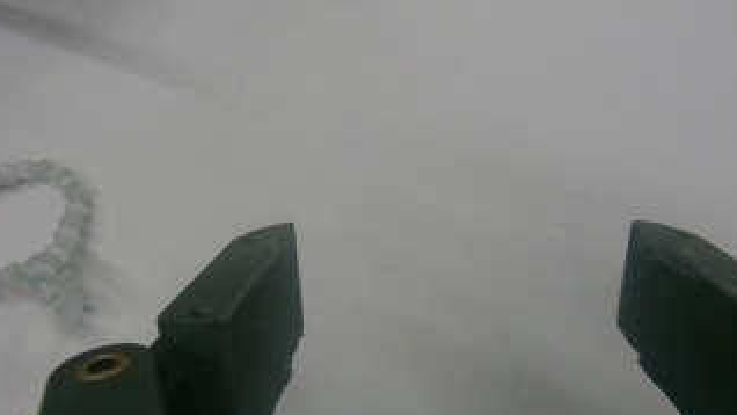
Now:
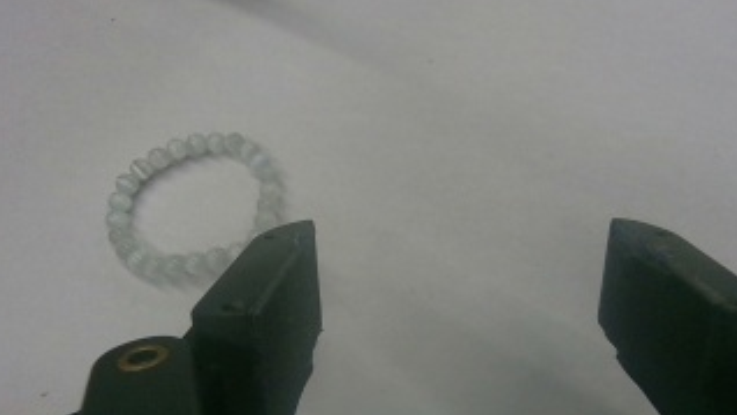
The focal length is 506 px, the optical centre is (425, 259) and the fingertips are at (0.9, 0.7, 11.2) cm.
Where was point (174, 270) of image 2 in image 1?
out of view
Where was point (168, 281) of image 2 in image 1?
out of view
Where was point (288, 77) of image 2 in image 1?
[105, 106]
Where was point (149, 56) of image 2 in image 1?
out of view
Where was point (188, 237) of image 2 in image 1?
out of view
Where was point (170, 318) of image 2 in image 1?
out of view
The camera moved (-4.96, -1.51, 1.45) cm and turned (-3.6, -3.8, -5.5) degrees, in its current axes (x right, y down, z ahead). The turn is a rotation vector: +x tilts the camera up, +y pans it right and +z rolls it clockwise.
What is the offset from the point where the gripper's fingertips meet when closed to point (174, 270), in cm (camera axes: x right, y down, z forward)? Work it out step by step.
Match in image 1: out of view, so can't triangulate
Estimated depth ≈ 13.1 cm
Right of the camera = (x − centre x) × depth ÷ focal length = (174 − 425) × 13.1 ÷ 506 = -6.5 cm
Down from the camera = (y − centre y) × depth ÷ focal length = (270 − 259) × 13.1 ÷ 506 = 0.3 cm
From the fingertips = (right, down, depth) − fingertips = (-6.5, 0.3, 13.1) − (0.9, 0.7, 11.2) = (-7.4, -0.4, 1.9) cm
Would closing now pinch that exact spot? no
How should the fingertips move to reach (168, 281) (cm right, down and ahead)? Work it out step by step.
Match in image 1: out of view, so can't triangulate
Estimated depth ≈ 13.5 cm
Right of the camera = (x − centre x) × depth ÷ focal length = (168 − 425) × 13.5 ÷ 506 = -6.9 cm
Down from the camera = (y − centre y) × depth ÷ focal length = (281 − 259) × 13.5 ÷ 506 = 0.6 cm
From the fingertips = (right, down, depth) − fingertips = (-6.9, 0.6, 13.5) − (0.9, 0.7, 11.2) = (-7.8, -0.1, 2.3) cm
Would closing now pinch that exact spot? no
